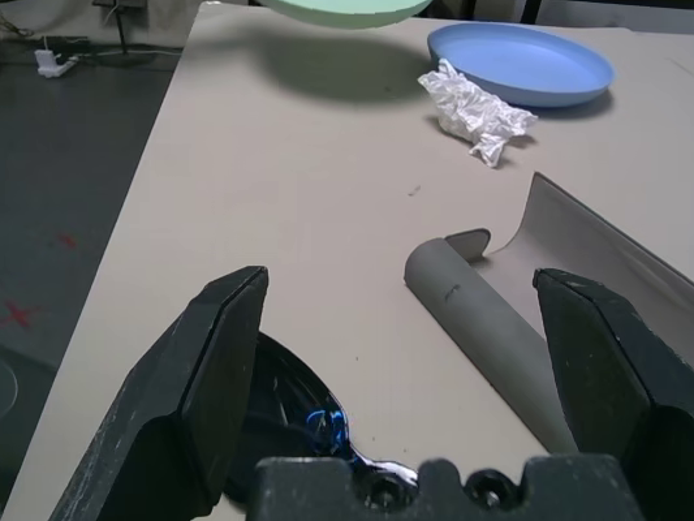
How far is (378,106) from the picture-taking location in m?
0.438

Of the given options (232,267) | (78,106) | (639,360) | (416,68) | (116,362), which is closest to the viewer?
(639,360)

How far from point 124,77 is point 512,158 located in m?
2.206

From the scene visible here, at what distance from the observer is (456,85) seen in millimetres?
404

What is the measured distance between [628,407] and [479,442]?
0.137m

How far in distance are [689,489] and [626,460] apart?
10 mm

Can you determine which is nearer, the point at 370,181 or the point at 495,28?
the point at 370,181

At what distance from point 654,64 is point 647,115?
0.178 meters

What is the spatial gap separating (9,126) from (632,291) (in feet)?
6.872

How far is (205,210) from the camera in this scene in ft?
0.998

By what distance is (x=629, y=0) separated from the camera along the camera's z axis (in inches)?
42.53

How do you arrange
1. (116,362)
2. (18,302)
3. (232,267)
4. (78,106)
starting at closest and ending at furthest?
(116,362)
(232,267)
(18,302)
(78,106)

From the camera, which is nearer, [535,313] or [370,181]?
[535,313]

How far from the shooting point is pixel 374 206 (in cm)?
32.7

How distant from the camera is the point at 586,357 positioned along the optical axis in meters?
0.098

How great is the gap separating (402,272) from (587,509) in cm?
22.6

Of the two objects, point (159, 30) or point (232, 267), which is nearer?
point (232, 267)

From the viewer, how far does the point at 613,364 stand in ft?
0.289

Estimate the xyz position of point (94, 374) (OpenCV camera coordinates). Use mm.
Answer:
(-105, 47, 213)

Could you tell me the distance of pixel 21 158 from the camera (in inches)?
64.86

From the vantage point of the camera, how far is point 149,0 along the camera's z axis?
209.8 centimetres

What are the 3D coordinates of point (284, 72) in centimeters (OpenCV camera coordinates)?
(-5.8, -17.6, 47.2)

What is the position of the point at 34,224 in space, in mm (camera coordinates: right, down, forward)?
(-871, -100, 1414)
